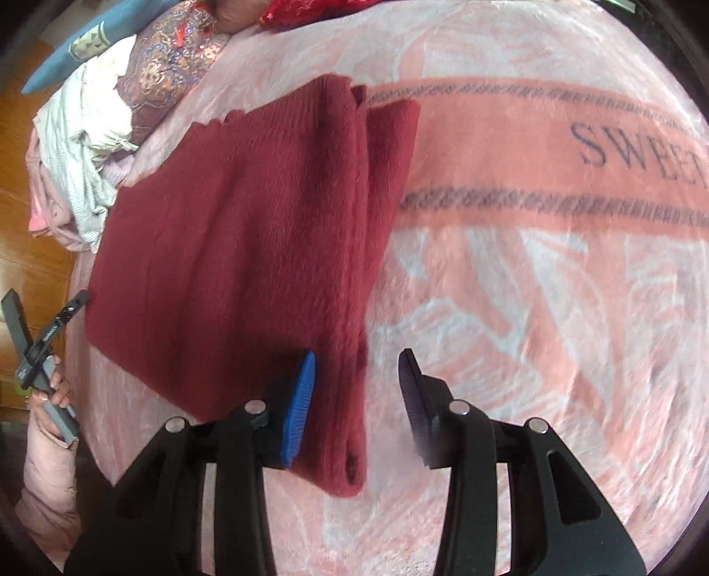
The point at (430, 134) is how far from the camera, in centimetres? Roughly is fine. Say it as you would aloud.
Sixteen centimetres
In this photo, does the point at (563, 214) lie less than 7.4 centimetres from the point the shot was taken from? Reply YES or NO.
NO
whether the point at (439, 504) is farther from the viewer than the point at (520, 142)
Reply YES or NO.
NO
